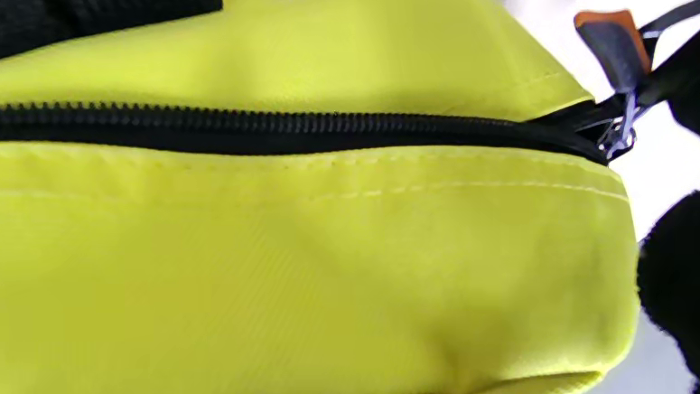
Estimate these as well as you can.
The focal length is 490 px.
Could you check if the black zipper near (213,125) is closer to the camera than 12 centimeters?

Yes.

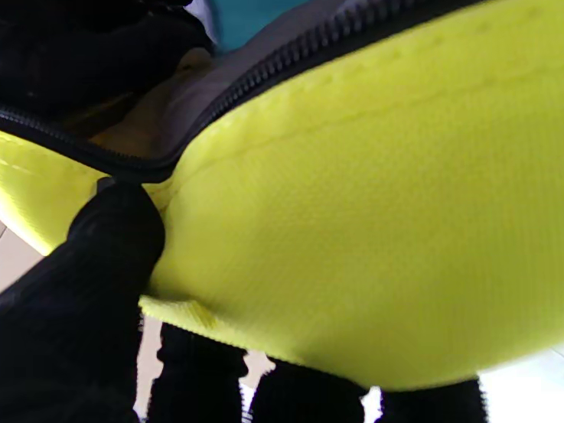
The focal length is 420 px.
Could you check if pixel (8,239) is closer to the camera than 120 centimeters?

Yes.

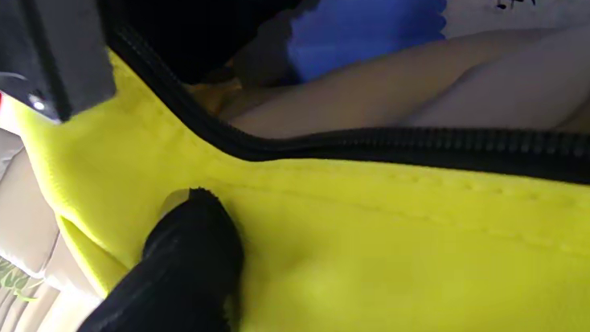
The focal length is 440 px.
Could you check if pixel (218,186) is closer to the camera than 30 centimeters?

Yes.

